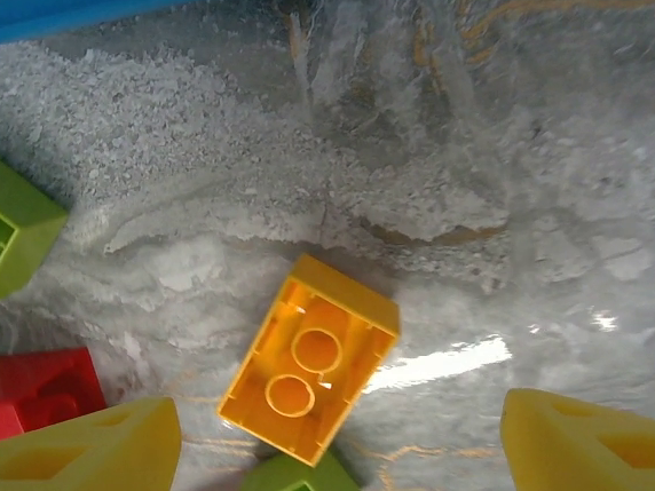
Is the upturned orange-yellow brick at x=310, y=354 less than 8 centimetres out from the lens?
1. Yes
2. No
2

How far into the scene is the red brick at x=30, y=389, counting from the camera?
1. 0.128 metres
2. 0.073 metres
1

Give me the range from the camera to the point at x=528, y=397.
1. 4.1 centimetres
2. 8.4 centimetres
2

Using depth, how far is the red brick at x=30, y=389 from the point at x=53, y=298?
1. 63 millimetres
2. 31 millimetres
2

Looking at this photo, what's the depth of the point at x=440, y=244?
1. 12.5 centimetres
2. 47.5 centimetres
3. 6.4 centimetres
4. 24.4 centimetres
1

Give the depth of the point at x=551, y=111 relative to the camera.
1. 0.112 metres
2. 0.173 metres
1

